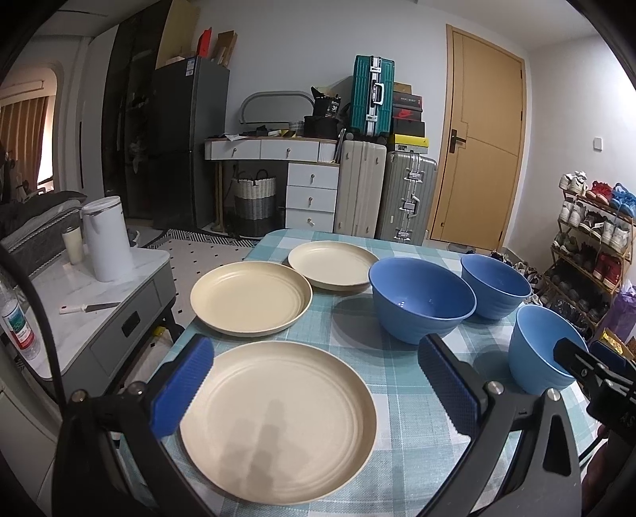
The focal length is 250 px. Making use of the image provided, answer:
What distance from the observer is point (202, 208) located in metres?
1.803

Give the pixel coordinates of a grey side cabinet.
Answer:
(92, 318)

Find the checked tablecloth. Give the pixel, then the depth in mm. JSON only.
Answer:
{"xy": [402, 382], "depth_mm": 270}

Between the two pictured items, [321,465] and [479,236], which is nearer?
[321,465]

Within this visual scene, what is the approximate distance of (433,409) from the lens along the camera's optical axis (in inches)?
9.03

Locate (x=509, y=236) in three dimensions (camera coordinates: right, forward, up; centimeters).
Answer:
(202.9, 195.1, 28.8)

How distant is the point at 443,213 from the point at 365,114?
1.186m

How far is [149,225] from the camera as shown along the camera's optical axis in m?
1.857

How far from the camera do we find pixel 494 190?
180.8 centimetres

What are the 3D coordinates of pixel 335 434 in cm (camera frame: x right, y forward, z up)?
(2.0, 20.0, -17.0)

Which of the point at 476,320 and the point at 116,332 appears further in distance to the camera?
the point at 116,332

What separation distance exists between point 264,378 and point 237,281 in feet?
0.710

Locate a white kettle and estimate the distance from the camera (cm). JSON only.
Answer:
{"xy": [105, 239], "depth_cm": 47.9}

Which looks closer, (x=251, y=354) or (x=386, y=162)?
(x=251, y=354)

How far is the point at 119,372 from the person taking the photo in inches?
16.63

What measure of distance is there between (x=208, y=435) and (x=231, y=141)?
1.716 metres

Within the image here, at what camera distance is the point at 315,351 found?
0.916 ft

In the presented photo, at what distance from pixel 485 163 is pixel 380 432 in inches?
94.37

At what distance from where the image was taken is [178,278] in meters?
1.203

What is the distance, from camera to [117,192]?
5.824ft
